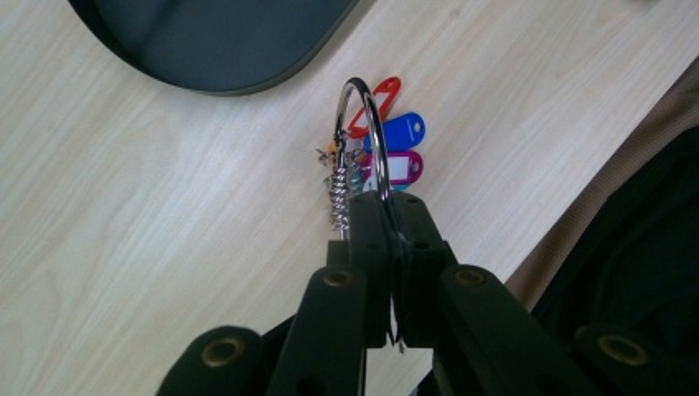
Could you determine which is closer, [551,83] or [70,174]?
[70,174]

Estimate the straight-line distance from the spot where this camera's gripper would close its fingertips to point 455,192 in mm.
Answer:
148

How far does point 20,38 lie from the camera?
206mm

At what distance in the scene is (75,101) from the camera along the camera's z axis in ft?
0.703

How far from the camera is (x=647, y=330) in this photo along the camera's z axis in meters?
0.301

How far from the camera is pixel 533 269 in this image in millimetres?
320

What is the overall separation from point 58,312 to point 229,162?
5.96 inches

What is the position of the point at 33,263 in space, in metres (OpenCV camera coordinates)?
(-0.202, 0.041, 0.227)

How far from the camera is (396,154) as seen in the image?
22.9cm

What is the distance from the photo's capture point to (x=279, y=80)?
212mm

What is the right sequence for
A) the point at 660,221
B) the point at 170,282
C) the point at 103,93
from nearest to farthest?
the point at 103,93 → the point at 170,282 → the point at 660,221

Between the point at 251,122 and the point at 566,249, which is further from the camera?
the point at 566,249

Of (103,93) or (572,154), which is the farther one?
(572,154)

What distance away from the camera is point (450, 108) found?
0.779 ft

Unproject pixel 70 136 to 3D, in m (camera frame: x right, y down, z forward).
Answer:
(-0.171, -0.038, 0.217)

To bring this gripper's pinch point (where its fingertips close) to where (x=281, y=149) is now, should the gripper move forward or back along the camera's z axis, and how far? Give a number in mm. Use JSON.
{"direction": "forward", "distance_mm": 117}

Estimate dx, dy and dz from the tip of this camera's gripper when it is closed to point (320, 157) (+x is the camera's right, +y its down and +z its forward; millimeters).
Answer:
(-29, -34, 120)

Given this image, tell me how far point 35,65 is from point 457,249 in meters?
0.289

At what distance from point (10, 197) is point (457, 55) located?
0.295m

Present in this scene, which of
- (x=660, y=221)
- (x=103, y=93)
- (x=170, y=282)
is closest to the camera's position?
(x=103, y=93)

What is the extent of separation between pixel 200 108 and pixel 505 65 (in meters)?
0.199

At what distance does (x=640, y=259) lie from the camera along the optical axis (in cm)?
30.0

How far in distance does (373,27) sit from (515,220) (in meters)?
0.163

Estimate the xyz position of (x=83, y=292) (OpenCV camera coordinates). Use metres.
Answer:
(-0.175, 0.062, 0.233)

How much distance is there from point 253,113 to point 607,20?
9.58 inches

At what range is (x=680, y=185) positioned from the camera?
0.302 metres

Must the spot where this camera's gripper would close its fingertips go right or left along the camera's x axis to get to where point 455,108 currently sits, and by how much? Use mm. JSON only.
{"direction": "right", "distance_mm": 61}
